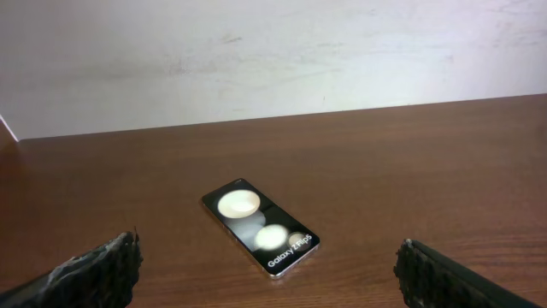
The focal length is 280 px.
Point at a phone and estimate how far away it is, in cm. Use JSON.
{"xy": [276, 239], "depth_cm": 31.3}
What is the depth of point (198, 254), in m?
0.309
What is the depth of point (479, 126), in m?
0.519
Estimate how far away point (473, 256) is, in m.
0.280
